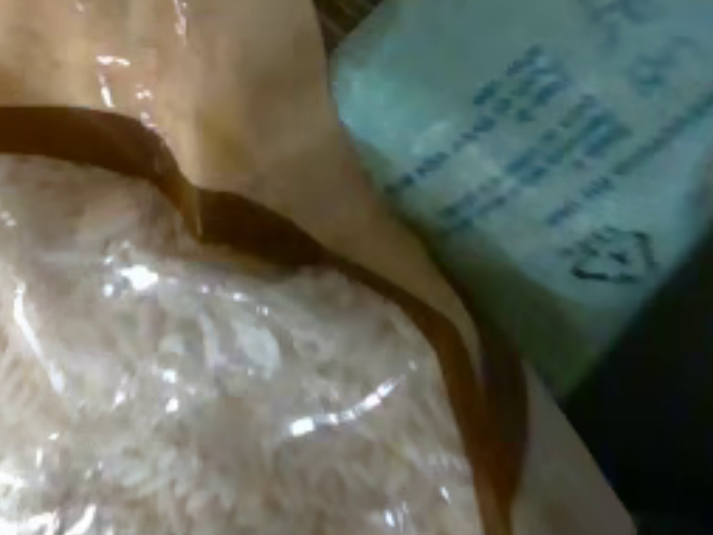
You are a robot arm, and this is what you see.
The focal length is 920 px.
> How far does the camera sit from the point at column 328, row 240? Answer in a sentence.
From the lens, the point at column 328, row 240 is about 102 mm away.
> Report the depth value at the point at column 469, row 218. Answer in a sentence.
The z-distance from the camera to the point at column 469, row 218 is 101 mm.
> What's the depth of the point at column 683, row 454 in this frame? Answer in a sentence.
The distance between the lens and the point at column 683, row 454 is 140 mm.
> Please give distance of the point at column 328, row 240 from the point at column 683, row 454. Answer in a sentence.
The distance from the point at column 328, row 240 to the point at column 683, row 454 is 68 mm.
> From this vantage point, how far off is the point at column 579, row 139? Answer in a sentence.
The point at column 579, row 139 lies at roughly 96 mm from the camera.
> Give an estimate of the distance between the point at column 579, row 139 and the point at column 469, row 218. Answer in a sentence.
A string stretched from the point at column 579, row 139 to the point at column 469, row 218 would measure 14 mm.
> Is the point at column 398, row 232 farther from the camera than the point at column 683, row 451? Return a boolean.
false
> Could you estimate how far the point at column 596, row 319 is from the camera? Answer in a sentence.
The distance between the lens and the point at column 596, row 319 is 113 mm.
